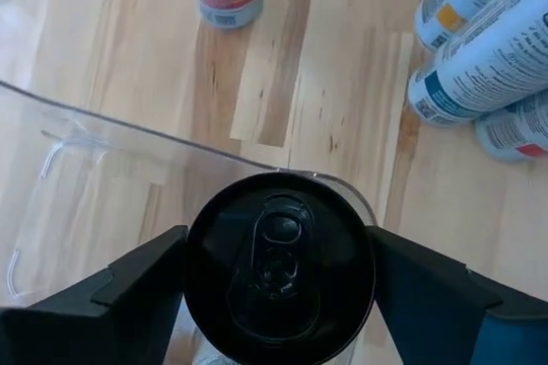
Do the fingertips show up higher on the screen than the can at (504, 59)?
no
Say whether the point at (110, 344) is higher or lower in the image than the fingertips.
lower
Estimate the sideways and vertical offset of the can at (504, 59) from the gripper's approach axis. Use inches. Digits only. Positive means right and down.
(4.6, -2.3)
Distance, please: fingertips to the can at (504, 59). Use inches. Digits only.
6.0
